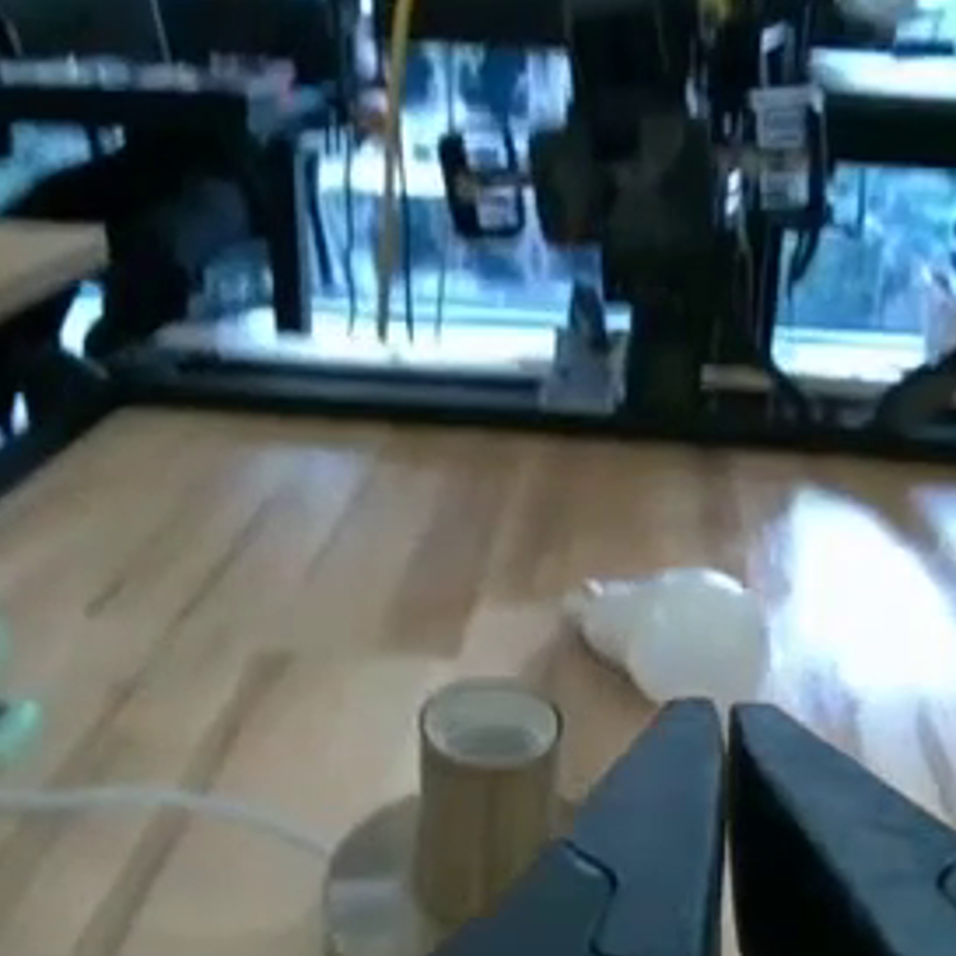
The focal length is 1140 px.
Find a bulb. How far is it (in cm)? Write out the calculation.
Location: (677, 632)
Endpoints: (583, 639), (765, 639)
Span in pixels = 765 − 583 = 182 px
Actual span ≈ 8.0 cm
Depth = focal length × actual span ÷ span in pixels = 1140 × 8.0 ÷ 182 = 50.1 cm
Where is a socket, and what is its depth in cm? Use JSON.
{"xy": [488, 796], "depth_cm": 31.0}
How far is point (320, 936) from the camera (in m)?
0.356
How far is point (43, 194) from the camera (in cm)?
212.1
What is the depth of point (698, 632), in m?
0.475
